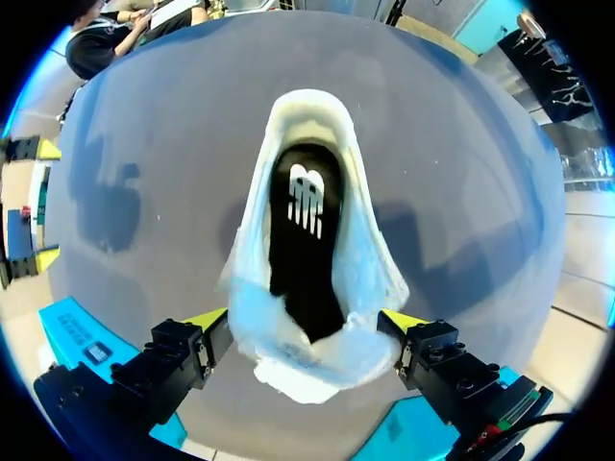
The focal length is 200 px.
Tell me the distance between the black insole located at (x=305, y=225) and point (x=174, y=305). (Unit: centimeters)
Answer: ~20.7 cm
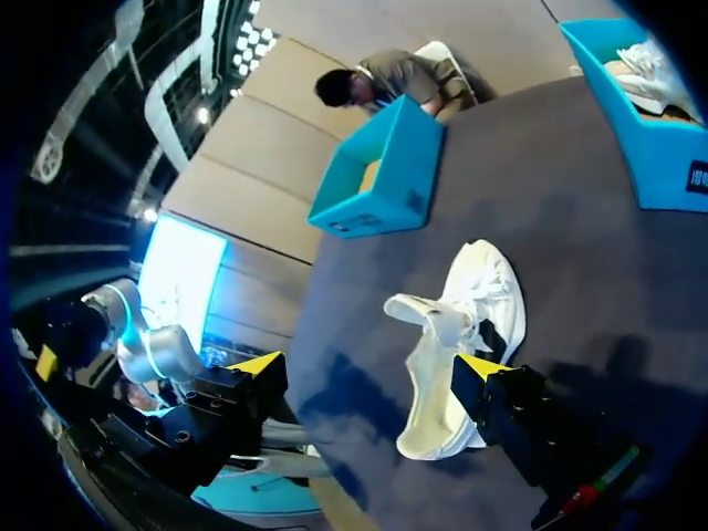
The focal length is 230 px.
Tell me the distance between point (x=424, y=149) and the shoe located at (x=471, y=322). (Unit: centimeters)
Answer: ~40.4 cm
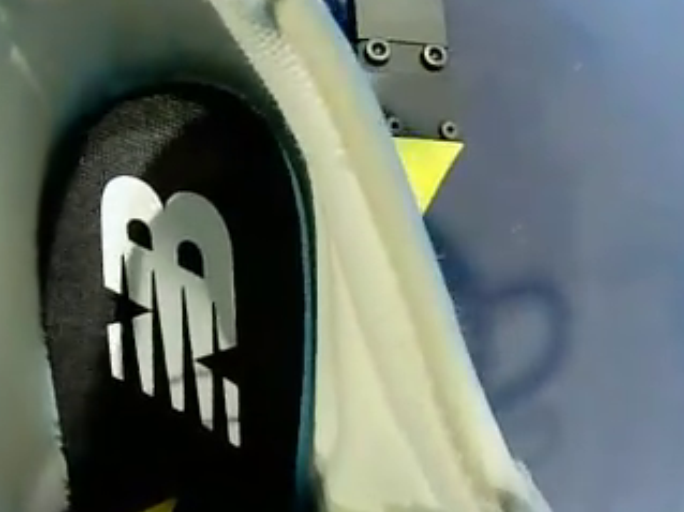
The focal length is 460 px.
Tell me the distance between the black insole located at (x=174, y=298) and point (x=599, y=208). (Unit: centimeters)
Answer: ~15.4 cm
